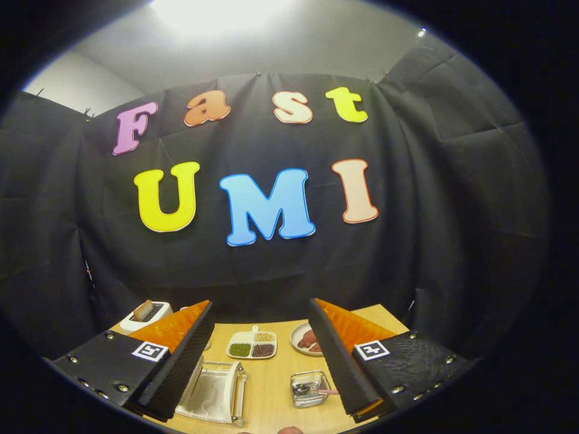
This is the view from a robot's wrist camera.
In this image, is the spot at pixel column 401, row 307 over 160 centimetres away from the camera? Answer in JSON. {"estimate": false}
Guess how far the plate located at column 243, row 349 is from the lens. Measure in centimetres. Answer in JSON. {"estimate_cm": 46.2}
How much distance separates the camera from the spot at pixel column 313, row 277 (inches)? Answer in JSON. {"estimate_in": 29.4}
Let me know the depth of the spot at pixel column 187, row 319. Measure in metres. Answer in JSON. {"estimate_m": 0.095}
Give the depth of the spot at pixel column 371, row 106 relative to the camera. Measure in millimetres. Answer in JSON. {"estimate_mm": 795}
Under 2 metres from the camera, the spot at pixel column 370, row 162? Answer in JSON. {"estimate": true}
